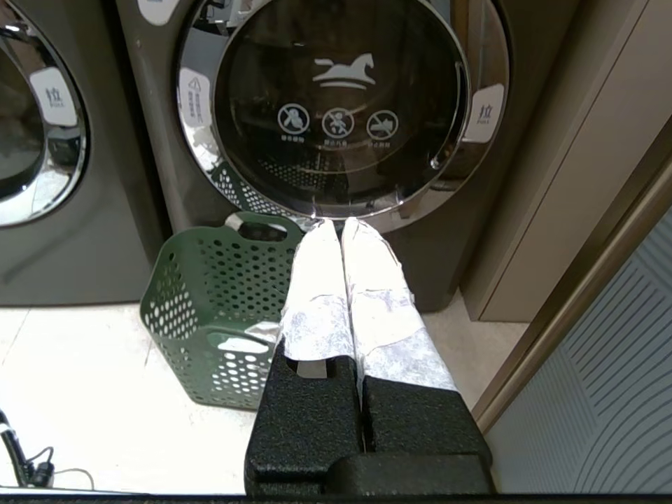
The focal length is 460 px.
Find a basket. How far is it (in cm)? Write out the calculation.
Pixel: (218, 288)
Edges: (190, 396), (235, 214)
Apparent span = √((235 - 190)² + (396 - 214)²) = 187 px
True span ≈ 38.5 cm
Distance from the camera = focal length · true span / apparent span = 460 · 38.5 / 187 = 94.7 cm
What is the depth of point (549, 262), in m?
0.980
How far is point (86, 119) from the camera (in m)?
0.783
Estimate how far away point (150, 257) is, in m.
1.045
